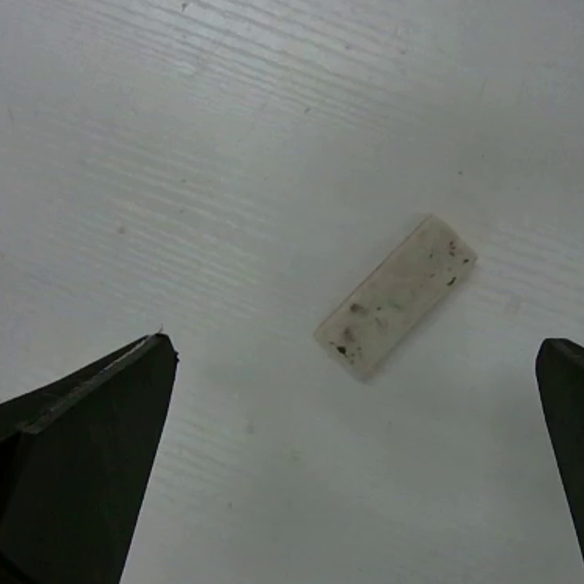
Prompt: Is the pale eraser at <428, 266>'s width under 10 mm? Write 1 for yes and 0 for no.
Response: 0

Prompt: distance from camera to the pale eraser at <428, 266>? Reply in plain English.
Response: The pale eraser at <428, 266> lies at roughly 19 cm from the camera.

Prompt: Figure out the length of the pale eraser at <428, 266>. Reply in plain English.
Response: The length of the pale eraser at <428, 266> is about 5 cm.

